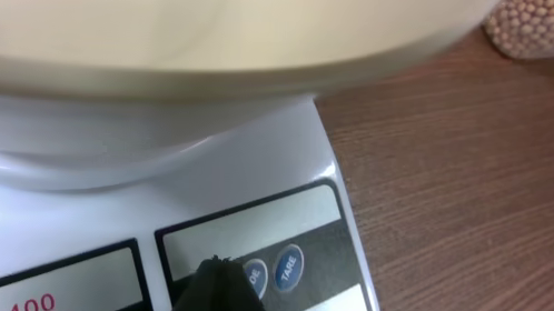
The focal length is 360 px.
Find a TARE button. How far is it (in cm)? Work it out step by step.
Pixel: (289, 261)
Edges: (288, 246), (288, 290)
Size in the image = 290 - 246 = 44 px
Real size ~ 1.4 cm
Distance from the camera = focal length * real size / size in the image = 360 * 1.4 / 44 = 11.5 cm
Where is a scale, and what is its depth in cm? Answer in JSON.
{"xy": [16, 269], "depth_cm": 8.6}
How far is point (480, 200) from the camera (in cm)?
18.9
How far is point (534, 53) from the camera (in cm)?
23.2
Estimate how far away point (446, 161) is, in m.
0.188
